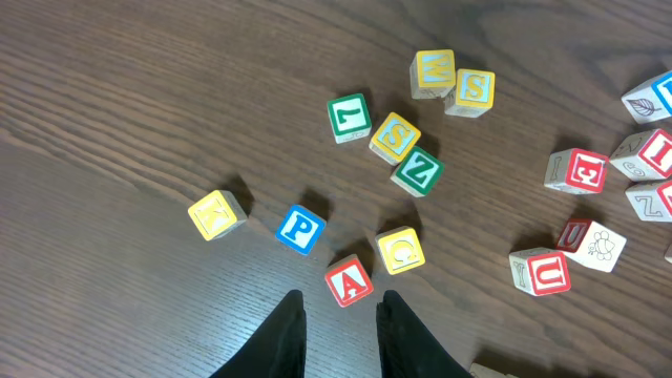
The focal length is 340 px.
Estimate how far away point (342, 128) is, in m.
0.272
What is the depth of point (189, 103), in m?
0.307
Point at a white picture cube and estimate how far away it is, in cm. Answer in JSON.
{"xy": [591, 245], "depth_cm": 26.4}
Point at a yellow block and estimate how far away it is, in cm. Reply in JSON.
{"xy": [397, 243], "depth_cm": 26.6}
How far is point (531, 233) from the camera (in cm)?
29.5
